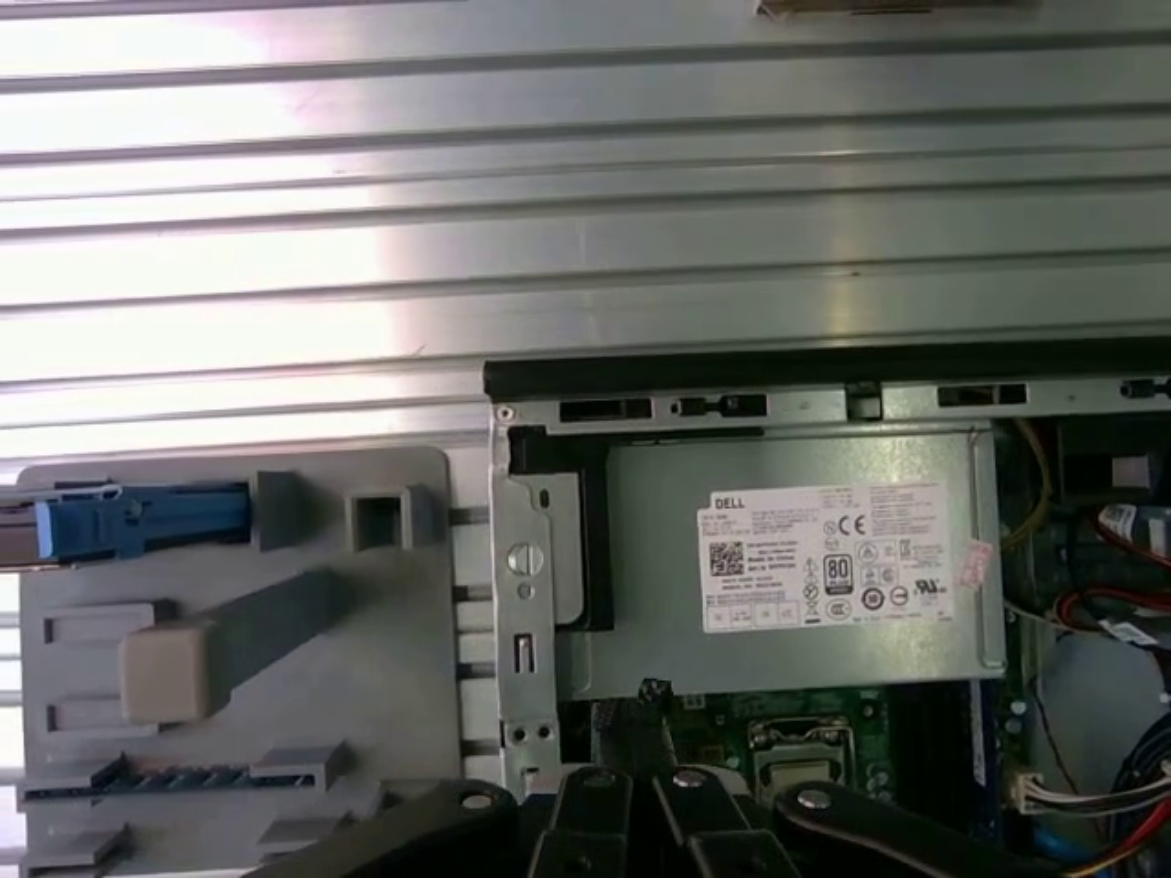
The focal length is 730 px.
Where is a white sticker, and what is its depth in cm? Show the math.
Position in the image: (851, 553)
Opposite edges: (699, 564), (949, 549)
Span in the image = sqrt((949 - 699)**2 + (564 - 549)**2) = 250 px
Real span ~ 7.7 cm
Depth = focal length * real span / span in the image = 730 * 7.7 / 250 = 22.5 cm
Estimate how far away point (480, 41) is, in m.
0.380
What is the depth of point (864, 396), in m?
0.212
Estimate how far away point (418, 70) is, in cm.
37.9
